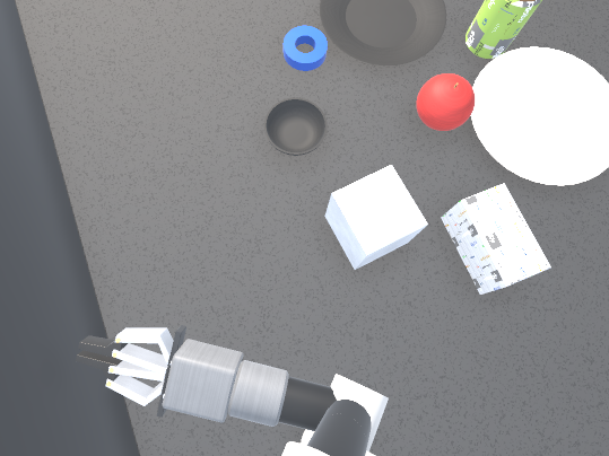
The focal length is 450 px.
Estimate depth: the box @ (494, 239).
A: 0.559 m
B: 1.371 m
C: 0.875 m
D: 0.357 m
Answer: A: 0.559 m
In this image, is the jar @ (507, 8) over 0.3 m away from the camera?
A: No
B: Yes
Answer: B: Yes
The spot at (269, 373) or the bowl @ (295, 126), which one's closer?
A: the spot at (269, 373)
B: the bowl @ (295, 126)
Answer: A: the spot at (269, 373)
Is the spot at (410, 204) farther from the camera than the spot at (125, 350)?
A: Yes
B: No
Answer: A: Yes
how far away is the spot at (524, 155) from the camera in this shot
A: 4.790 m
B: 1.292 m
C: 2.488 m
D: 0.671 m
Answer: D: 0.671 m
